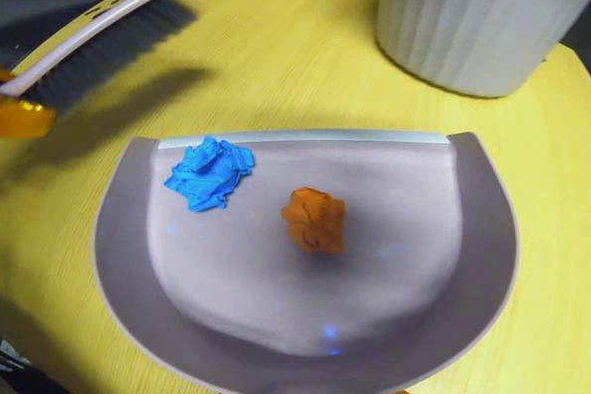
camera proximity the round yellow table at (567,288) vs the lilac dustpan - the lilac dustpan
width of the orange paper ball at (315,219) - 3.3 centimeters
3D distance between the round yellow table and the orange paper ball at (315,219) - 22.0 centimeters
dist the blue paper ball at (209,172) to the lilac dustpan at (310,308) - 10.4 centimeters
